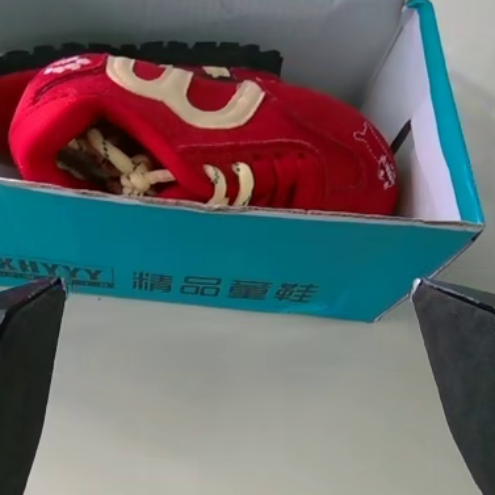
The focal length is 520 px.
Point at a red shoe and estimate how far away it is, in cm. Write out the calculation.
Position in the image: (269, 143)
Edge pixels: (16, 112), (393, 157)
Size in pixels = √((393 − 16)² + (157 − 112)²) = 380 px
Physical size ≈ 14.8 cm
Depth = focal length × physical size ÷ size in pixels = 520 × 14.8 ÷ 380 = 20.3 cm
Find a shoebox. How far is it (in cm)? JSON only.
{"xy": [348, 19], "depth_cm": 23.1}
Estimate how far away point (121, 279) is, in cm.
20.1
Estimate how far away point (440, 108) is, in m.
0.19
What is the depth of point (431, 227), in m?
0.15
